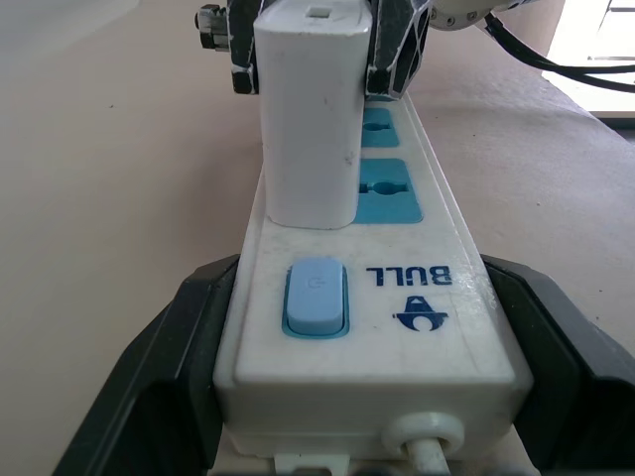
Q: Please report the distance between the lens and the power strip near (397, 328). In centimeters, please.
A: About 7.7 cm.
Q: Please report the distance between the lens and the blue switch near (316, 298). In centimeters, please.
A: About 8.0 cm.
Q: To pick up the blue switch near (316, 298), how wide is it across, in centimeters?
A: Around 1.2 cm across.
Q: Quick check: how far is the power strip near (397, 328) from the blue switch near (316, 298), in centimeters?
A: About 1.7 cm.
